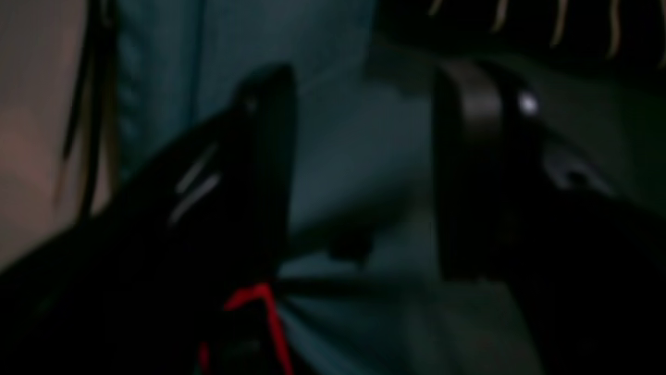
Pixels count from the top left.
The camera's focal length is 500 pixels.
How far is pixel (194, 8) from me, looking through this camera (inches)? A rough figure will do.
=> Estimated at 7 in.
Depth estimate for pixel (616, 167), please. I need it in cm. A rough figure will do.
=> 21 cm from the camera.
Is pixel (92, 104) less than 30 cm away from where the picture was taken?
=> yes
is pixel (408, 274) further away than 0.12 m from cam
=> yes
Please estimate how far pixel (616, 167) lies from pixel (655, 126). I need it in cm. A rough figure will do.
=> Approximately 3 cm.
